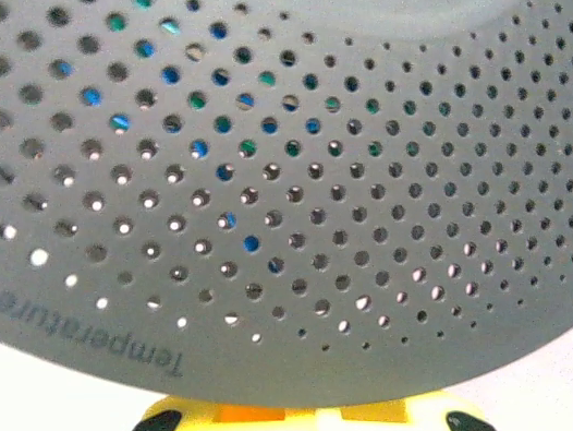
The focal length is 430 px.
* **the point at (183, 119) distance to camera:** 58 mm
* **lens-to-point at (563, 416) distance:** 277 mm
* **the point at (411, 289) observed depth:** 67 mm
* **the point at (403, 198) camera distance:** 66 mm
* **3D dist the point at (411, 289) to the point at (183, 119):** 43 mm
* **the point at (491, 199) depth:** 70 mm
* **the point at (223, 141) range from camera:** 59 mm
